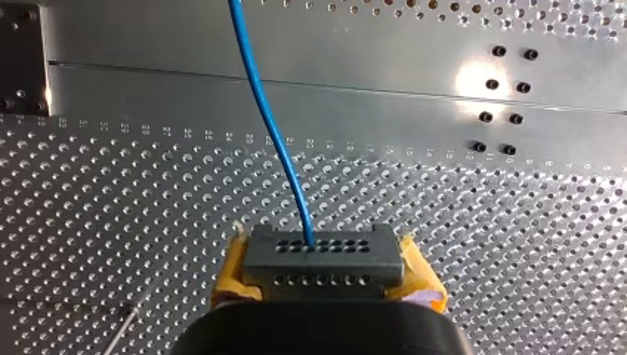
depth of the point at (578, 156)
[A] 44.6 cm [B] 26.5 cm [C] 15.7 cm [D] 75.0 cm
A
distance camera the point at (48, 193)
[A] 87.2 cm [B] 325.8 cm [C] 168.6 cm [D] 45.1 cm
D
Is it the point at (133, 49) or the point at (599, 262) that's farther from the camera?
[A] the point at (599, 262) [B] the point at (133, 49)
A
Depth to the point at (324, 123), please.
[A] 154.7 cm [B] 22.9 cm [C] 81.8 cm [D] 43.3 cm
D
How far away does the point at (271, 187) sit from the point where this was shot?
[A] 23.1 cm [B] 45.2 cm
B
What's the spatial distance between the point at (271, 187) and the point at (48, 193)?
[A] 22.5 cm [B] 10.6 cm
A
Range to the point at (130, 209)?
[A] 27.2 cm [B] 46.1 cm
B
